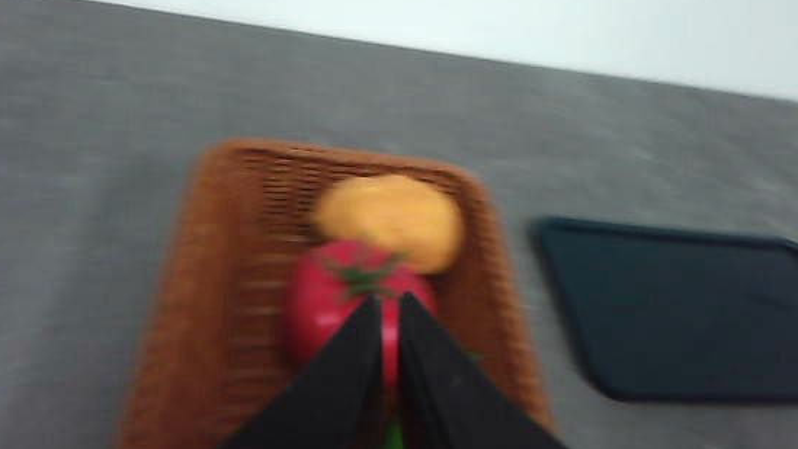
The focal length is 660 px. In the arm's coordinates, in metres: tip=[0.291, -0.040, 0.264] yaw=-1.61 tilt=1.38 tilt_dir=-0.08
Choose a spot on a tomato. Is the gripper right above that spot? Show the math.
Tomato: pixel (339, 273)
Where the gripper would land: below the picture
Gap right in the picture ≈ 0.000 m
Gap up in the picture ≈ 0.172 m
Picture right, in the arm's axes = (cos(yaw), sin(yaw)) = (cos(-1.61), sin(-1.61)) = (-0.039, -0.999)
Picture up, in the arm's axes = (-sin(yaw), cos(yaw)) = (0.999, -0.039)
Move = gap right * picture right + gap up * picture up = 0.000 * (-0.039, -0.999) + 0.172 * (0.999, -0.039) = (0.172, -0.007) m
Target = tip + move = (0.291, -0.040) + (0.172, -0.007) = (0.463, -0.047) m
Length of the move = sqrt(0.172^2 + (-0.007)^2) = 0.172 m
Lined up (within 0.02 m)? 0.172 >= 0.02, so no
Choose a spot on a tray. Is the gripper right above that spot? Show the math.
Tray: pixel (212, 361)
Where the gripper would land: below the picture
Gap right in the picture ≈ -0.058 m
Gap up in the picture ≈ 0.157 m
Picture right, in the arm's axes = (cos(yaw), sin(yaw)) = (cos(-1.61), sin(-1.61)) = (-0.039, -0.999)
Picture up, in the arm's axes = (-sin(yaw), cos(yaw)) = (0.999, -0.039)
Move = gap right * picture right + gap up * picture up = -0.058 * (-0.039, -0.999) + 0.157 * (0.999, -0.039) = (0.159, 0.052) m
Target = tip + move = (0.291, -0.040) + (0.159, 0.052) = (0.450, 0.012) m
Length of the move = sqrt(0.159^2 + 0.052^2) = 0.167 m
Lined up (within 0.02 m)? 0.167 >= 0.02, so no
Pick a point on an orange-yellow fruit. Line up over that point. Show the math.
Orange-yellow fruit: pixel (397, 212)
Where the gripper would land: below the picture
Gap right in the picture ≈ 0.033 m
Gap up in the picture ≈ 0.238 m
Picture right, in the arm's axes = (cos(yaw), sin(yaw)) = (cos(-1.61), sin(-1.61)) = (-0.039, -0.999)
Picture up, in the arm's axes = (-sin(yaw), cos(yaw)) = (0.999, -0.039)
Move = gap right * picture right + gap up * picture up = 0.033 * (-0.039, -0.999) + 0.238 * (0.999, -0.039) = (0.236, -0.042) m
Target = tip + move = (0.291, -0.040) + (0.236, -0.042) = (0.527, -0.082) m
Length of the move = sqrt(0.236^2 + (-0.042)^2) = 0.240 m
Lined up before the move (within 0.02 m)? 0.240 >= 0.02, so no
